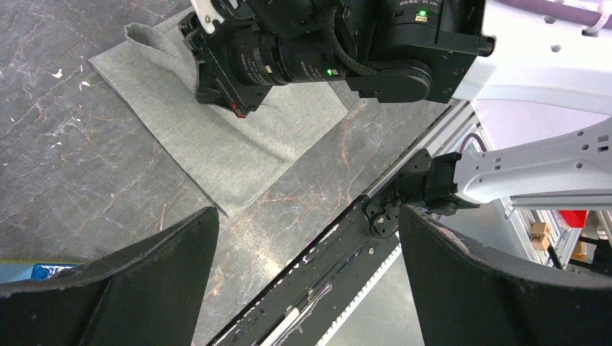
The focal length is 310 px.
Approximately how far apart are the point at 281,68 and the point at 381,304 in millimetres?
435

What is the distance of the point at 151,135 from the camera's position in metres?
0.376

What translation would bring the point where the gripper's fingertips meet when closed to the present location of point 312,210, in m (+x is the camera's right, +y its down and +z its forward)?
(0.005, 0.037, 0.331)

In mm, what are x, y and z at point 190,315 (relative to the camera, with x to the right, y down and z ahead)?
(-44, 52, 113)

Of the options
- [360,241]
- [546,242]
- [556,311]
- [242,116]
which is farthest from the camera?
[546,242]

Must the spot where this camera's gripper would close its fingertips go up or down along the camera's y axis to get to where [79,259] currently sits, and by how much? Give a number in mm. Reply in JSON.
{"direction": "down", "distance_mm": 73}

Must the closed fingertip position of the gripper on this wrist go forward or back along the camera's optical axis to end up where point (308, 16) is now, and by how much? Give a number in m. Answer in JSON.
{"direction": "forward", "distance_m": 0.051}

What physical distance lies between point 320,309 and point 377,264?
12.7 centimetres

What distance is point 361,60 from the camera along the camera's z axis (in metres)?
0.213

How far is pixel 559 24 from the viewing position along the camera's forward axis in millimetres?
182

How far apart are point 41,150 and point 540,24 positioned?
44.3cm

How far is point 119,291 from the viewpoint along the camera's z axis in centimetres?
7.2

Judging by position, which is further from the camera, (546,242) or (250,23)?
(546,242)

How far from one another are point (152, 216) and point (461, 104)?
658mm

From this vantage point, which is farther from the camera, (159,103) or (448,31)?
(159,103)

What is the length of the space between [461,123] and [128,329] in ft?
2.439

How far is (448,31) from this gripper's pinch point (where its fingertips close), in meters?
0.140

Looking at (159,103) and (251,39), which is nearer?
(251,39)

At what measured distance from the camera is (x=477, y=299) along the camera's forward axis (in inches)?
3.08

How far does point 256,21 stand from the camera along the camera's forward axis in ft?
0.828

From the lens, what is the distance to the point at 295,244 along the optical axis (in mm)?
461

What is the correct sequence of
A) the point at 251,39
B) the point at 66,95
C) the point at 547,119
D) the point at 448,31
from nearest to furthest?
the point at 448,31, the point at 251,39, the point at 66,95, the point at 547,119

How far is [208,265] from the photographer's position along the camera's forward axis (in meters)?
0.133

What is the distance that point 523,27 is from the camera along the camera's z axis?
0.598 feet

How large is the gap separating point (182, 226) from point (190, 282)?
2.1 centimetres

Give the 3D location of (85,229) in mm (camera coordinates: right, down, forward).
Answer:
(-244, 60, 334)

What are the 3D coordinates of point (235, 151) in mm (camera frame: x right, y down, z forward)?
(-103, -31, 426)
